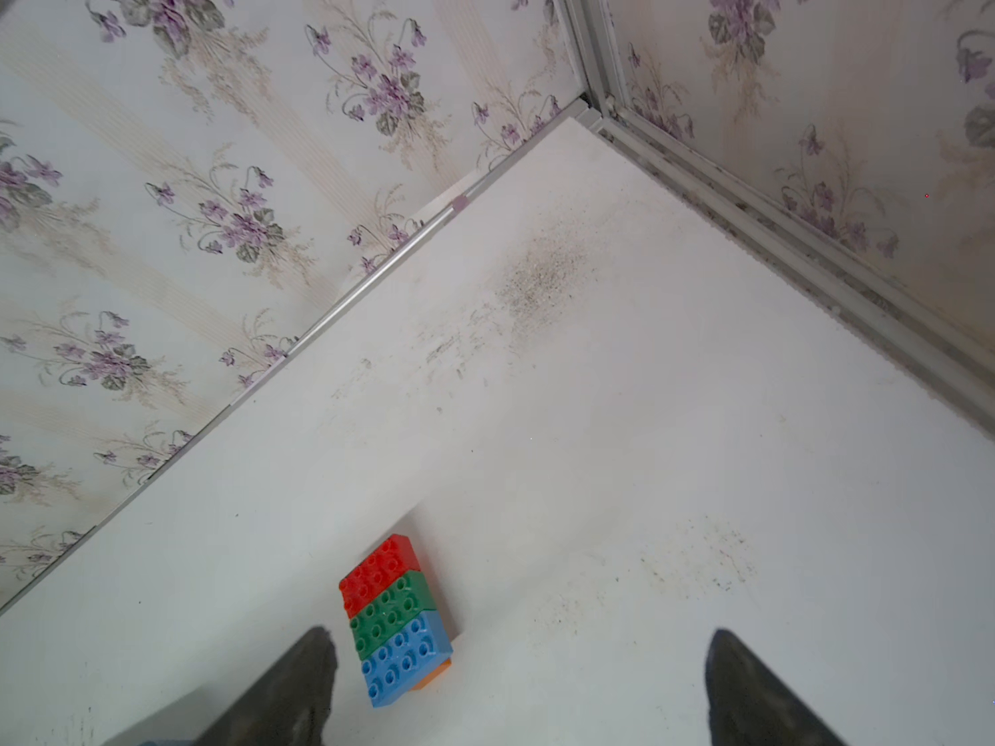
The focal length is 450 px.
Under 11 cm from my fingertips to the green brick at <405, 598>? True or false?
false
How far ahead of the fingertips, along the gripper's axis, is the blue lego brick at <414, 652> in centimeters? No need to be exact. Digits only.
15
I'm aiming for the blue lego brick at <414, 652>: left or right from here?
left
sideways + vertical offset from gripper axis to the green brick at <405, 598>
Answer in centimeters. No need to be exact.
left 8 and down 19
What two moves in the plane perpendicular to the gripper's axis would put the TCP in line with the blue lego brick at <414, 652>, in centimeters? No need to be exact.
left 7 and down 21
